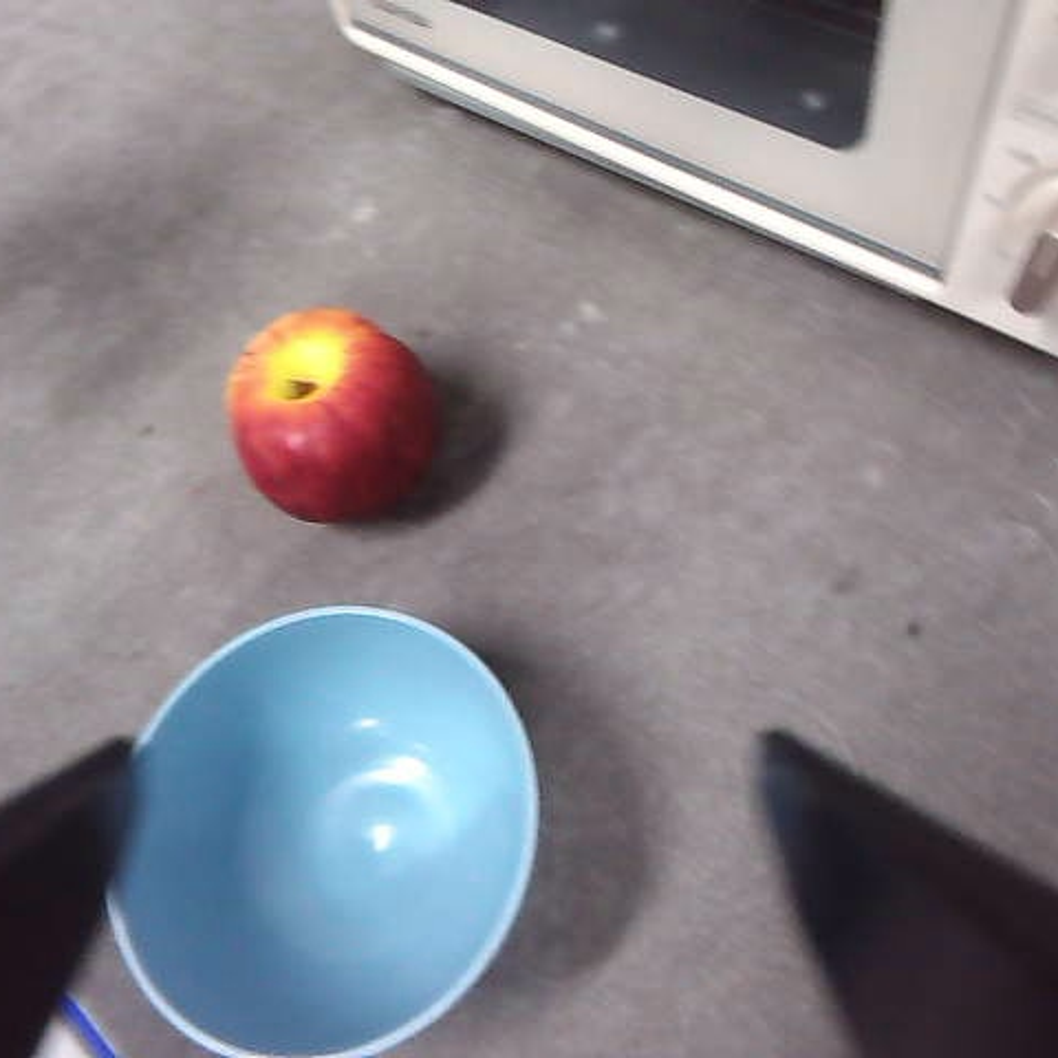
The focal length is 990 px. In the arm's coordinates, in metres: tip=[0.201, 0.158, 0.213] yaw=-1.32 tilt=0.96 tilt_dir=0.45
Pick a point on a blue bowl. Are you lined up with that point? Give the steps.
Blue bowl: at (325, 829)
Going straight down, the gripper lands at: (631, 985)
Offset right in the picture ≈ -0.091 m
Offset up in the picture ≈ 0.046 m
Picture right, in the arm's axes = (cos(yaw), sin(yaw)) = (cos(-1.32), sin(-1.32)) = (0.248, -0.969)
Picture up, in the arm's axes = (-sin(yaw), cos(yaw)) = (0.969, 0.248)
Move = offset right × picture right + offset up × picture up = -0.091 × (0.248, -0.969) + 0.046 × (0.969, 0.248) = (0.022, 0.100) m
New position = tip + move = (0.201, 0.158) + (0.022, 0.100) = (0.223, 0.258) m
Distance to move = √(0.022² + 0.100²) = 0.102 m
Lined up (within 0.02 m)? 0.102 ≥ 0.02, so no
